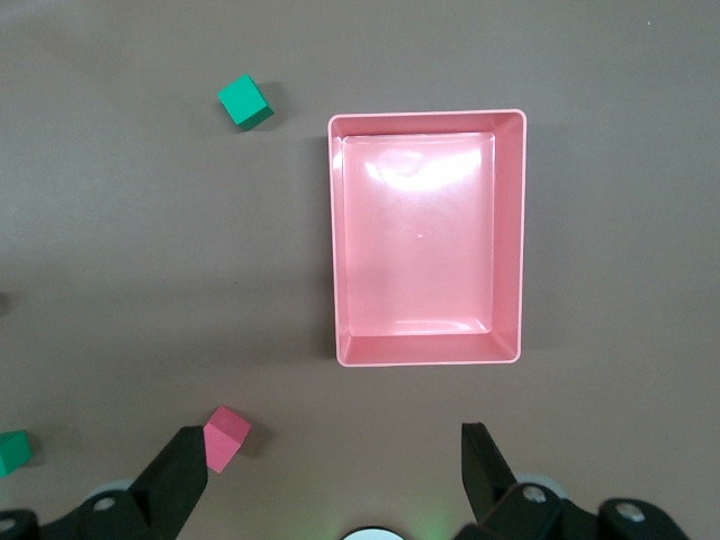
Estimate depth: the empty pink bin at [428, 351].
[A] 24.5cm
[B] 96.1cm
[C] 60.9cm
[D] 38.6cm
C
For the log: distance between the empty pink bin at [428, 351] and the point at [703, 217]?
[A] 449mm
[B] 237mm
A
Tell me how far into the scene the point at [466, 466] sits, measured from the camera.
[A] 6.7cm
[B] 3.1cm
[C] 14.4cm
C
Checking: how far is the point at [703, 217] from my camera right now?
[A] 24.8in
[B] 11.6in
A
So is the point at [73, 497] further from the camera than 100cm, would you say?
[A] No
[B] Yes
A
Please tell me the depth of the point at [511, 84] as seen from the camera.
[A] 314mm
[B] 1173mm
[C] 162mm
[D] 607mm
D
